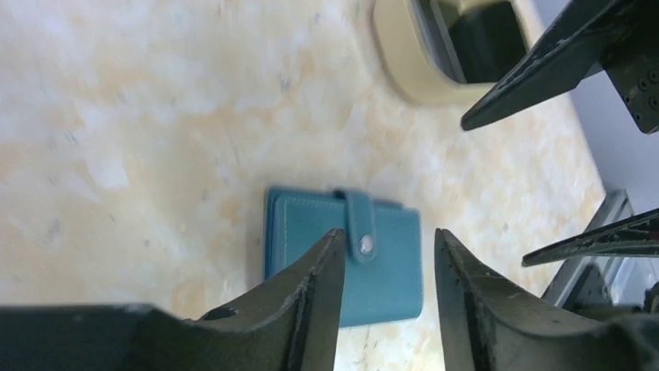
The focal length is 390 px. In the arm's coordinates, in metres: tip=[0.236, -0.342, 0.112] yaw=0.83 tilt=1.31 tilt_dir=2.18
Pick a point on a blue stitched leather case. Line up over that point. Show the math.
Blue stitched leather case: at (306, 212)
Spot straight below the gripper: (280, 269)
Offset right in the image ≈ 0.003 m
Offset up in the image ≈ 0.028 m
Image right, in the arm's axes = (cos(yaw), sin(yaw)) = (cos(0.83), sin(0.83)) = (0.675, 0.738)
Image up, in the arm's axes = (-sin(yaw), cos(yaw)) = (-0.738, 0.675)
Move = offset right × image right + offset up × image up = 0.003 × (0.675, 0.738) + 0.028 × (-0.738, 0.675) = (-0.019, 0.021) m
New position = tip + move = (0.236, -0.342) + (-0.019, 0.021) = (0.217, -0.321) m
Length of the move = √((-0.019)² + 0.021²) = 0.028 m
Lined up already (within 0.02 m)? 0.028 ≥ 0.02, so no
